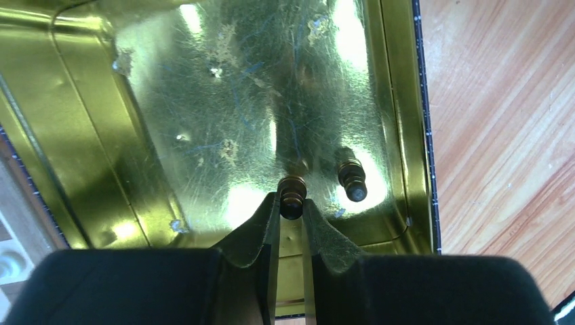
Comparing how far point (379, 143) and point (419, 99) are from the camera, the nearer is point (419, 99).
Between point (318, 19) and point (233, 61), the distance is 5 cm.
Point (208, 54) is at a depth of 15 cm.
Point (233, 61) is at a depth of 15 cm.
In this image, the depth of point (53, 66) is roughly 15 cm.
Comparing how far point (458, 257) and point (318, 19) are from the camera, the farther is point (318, 19).
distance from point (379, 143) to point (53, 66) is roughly 17 cm
